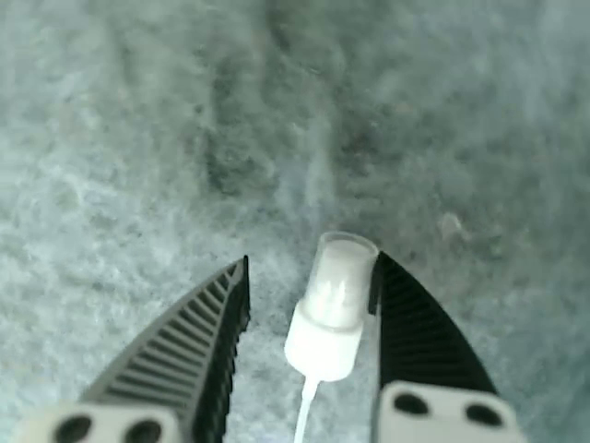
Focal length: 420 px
- closer one? the spot at (x=151, y=183) / the spot at (x=564, y=115)
a: the spot at (x=564, y=115)
b: the spot at (x=151, y=183)
- a: the spot at (x=564, y=115)
- Could you estimate how far the spot at (x=314, y=267) is from the camera?
a: 0.133 meters
b: 0.239 meters
c: 0.074 meters
d: 0.041 meters
- a: 0.133 meters
- Estimate depth: the spot at (x=483, y=68).
a: 0.171 meters
b: 0.115 meters
- b: 0.115 meters
- Can you tell how far the spot at (x=286, y=412) is from the camera?
a: 0.163 meters
b: 0.299 meters
- a: 0.163 meters
- For this image, determine the depth of the spot at (x=237, y=288).
a: 0.206 meters
b: 0.119 meters
c: 0.358 meters
d: 0.621 meters
- b: 0.119 meters
- Are the camera and the spot at (x=335, y=40) separated by more than 0.077 meters?
a: No
b: Yes
- b: Yes
- How much is the distance from the spot at (x=314, y=267) to the spot at (x=151, y=183)?
a: 0.037 meters
b: 0.063 meters
- b: 0.063 meters
